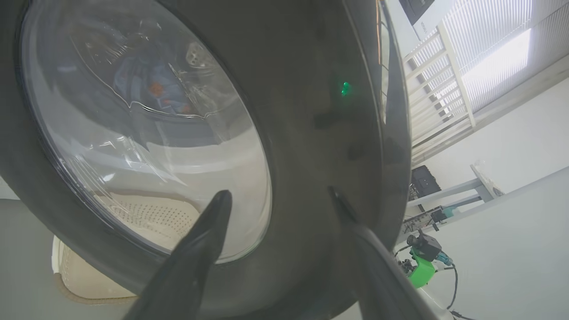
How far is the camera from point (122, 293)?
48.8 centimetres
